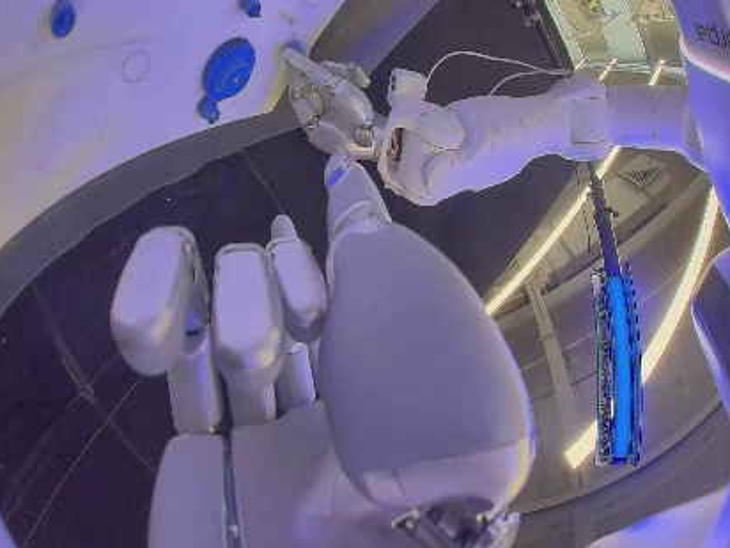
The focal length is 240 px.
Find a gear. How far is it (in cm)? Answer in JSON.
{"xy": [225, 66], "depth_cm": 18.3}
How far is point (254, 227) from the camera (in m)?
0.885
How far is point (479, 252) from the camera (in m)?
1.174
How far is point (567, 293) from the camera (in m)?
2.155
